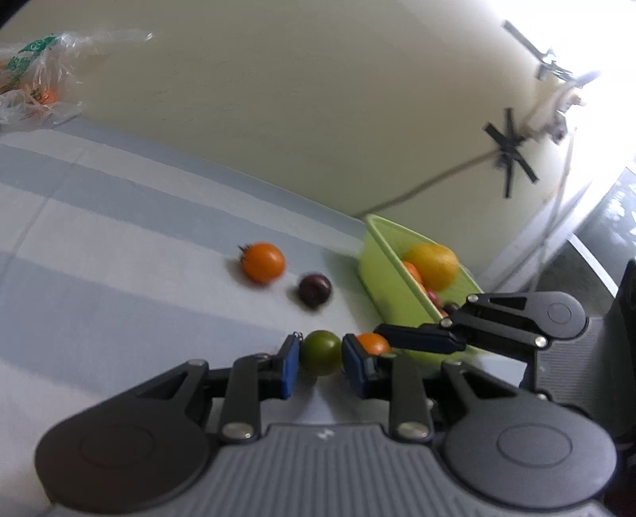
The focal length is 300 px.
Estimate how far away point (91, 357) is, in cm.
10.1
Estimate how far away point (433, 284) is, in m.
0.315
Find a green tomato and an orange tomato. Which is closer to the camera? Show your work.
Green tomato: pixel (321, 348), depth ≈ 15.0 cm
Orange tomato: pixel (261, 259), depth ≈ 19.7 cm
Compare the depths: 15.0 < 19.7
Answer: green tomato
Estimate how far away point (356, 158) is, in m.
0.386
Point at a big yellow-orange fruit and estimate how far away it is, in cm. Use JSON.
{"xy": [436, 263], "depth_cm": 31.0}
